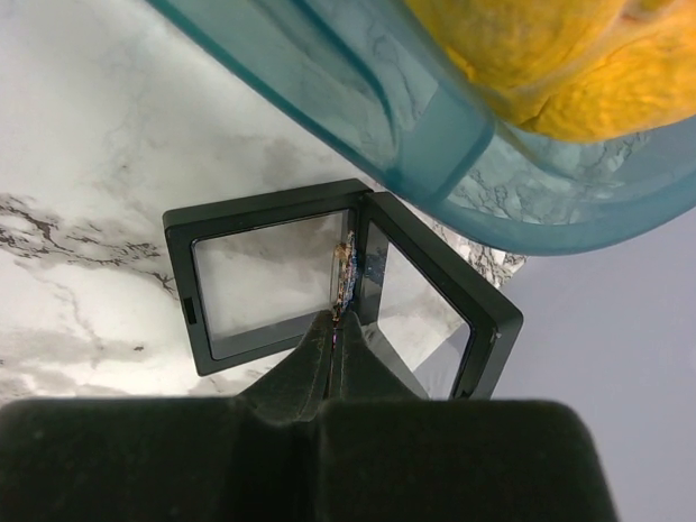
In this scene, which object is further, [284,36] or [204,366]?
[204,366]

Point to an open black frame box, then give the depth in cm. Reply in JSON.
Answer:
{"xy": [267, 207], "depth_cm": 14.1}

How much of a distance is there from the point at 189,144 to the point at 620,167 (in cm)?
10.9

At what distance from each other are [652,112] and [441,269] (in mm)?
70

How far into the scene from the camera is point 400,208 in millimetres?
152

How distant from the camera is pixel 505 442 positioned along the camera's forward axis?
0.031 m

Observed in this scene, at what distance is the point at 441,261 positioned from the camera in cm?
13.0

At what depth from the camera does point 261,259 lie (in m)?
0.161

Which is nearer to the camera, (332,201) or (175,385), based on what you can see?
(332,201)

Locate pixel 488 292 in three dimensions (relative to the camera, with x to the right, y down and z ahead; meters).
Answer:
(0.039, 0.009, 0.121)

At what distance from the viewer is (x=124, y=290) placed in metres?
0.145

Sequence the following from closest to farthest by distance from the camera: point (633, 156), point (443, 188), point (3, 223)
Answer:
point (443, 188) < point (633, 156) < point (3, 223)

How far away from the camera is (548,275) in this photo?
0.915 feet

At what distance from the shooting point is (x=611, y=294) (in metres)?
0.254

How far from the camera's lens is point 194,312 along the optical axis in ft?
0.510

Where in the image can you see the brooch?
[350, 266]

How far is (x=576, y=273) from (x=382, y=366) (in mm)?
220

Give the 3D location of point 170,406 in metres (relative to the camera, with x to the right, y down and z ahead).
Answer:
(-0.014, 0.011, 0.034)

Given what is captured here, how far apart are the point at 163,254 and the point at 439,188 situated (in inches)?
4.34
